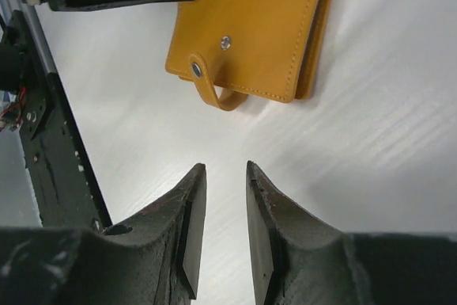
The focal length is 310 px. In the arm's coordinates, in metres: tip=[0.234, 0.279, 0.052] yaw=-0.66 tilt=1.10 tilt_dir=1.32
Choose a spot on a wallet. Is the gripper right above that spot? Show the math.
Wallet: at (248, 38)
Where the gripper would land: (268, 168)
Error right in the picture ≈ -0.001 m
Error up in the picture ≈ 0.071 m
Picture right, in the arm's axes = (cos(yaw), sin(yaw)) = (cos(-0.66), sin(-0.66)) = (0.790, -0.613)
Picture up, in the arm's axes = (-sin(yaw), cos(yaw)) = (0.613, 0.790)
Move = error right * picture right + error up * picture up = -0.001 * (0.790, -0.613) + 0.071 * (0.613, 0.790) = (0.043, 0.057) m
New position = tip + move = (0.234, 0.279) + (0.043, 0.057) = (0.277, 0.336) m
Distance to move = sqrt(0.043^2 + 0.057^2) = 0.071 m
Lined up (within 0.02 m)? 0.071 >= 0.02, so no
